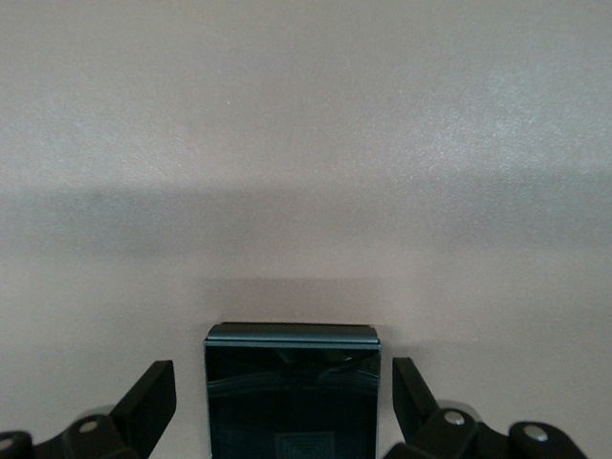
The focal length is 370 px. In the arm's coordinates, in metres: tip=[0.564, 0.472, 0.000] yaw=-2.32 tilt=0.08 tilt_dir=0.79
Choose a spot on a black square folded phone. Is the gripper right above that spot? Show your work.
Black square folded phone: at (294, 398)
Where the gripper would land: (283, 365)
Gap right in the image ≈ 0.006 m
Gap up in the image ≈ -0.007 m
Image right, in the arm's axes = (cos(yaw), sin(yaw)) = (cos(-2.32), sin(-2.32)) = (-0.681, -0.732)
Image up, in the arm's axes = (-sin(yaw), cos(yaw)) = (0.732, -0.681)
Move = gap right × image right + gap up × image up = 0.006 × (-0.681, -0.732) + (-0.007) × (0.732, -0.681) = (-0.009, 0.000) m
Goal = tip + move = (0.564, 0.472) + (-0.009, 0.000) = (0.555, 0.472) m
Length of the move = √((-0.009)² + 0.000²) = 0.009 m
Lined up (within 0.02 m)? 0.009 < 0.02, so yes
